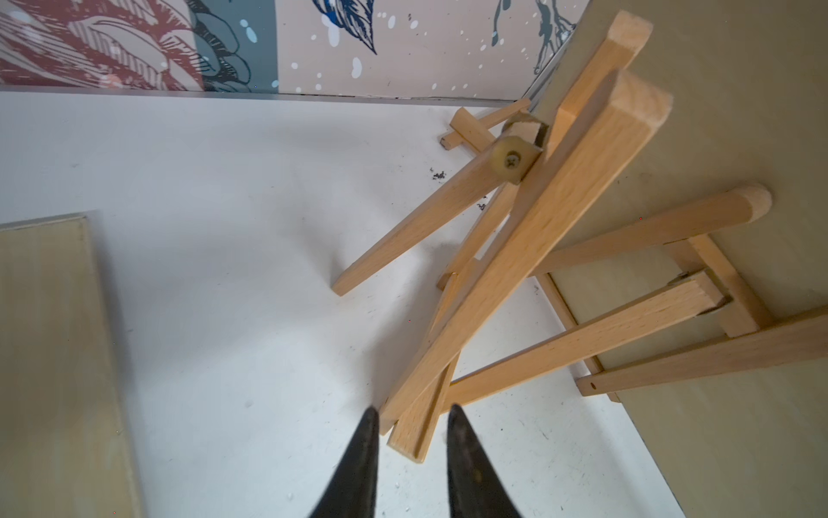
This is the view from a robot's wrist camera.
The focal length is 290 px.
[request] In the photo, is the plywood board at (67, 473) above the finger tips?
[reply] no
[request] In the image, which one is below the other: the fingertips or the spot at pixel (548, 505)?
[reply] the spot at pixel (548, 505)
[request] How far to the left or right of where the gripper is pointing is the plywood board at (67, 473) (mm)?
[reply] left 198
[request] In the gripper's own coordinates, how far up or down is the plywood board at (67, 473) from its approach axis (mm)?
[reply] down 93
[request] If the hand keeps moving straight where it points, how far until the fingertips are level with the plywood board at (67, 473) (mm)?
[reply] 33
